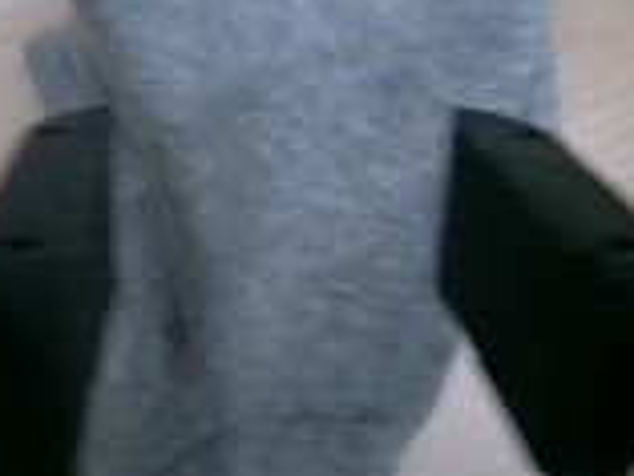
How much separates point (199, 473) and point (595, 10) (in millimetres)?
109

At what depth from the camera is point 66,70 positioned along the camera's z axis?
0.145m

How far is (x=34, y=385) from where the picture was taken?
7.6cm

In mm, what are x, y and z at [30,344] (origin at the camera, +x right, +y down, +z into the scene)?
(-25, 9, 75)

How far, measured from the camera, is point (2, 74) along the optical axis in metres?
0.146

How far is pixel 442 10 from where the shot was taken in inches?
5.51

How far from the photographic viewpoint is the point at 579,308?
79 millimetres

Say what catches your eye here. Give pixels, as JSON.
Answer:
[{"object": "grey sock", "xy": [317, 102]}]

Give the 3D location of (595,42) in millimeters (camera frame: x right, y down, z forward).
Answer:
(51, -36, 165)

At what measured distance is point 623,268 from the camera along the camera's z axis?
77 mm

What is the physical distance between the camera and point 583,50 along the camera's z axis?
16.5 cm

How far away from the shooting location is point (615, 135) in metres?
0.168
